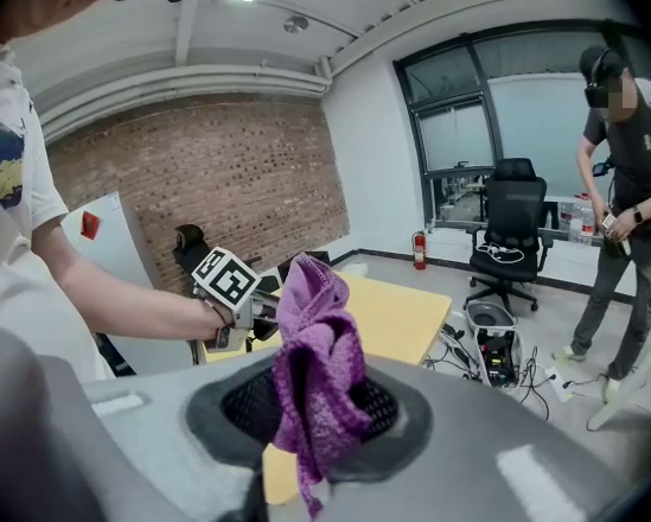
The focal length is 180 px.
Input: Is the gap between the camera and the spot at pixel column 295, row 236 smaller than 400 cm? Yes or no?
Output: Yes
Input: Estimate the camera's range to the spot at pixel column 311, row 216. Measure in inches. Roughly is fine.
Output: ~97 in
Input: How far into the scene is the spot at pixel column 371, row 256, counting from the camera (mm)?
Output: ~2802 mm
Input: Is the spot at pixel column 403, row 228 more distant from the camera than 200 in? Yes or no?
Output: No
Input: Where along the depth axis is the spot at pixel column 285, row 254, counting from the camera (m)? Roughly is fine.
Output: ~2.29 m
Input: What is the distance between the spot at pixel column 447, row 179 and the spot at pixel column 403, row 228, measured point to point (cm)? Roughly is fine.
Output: ~84 cm
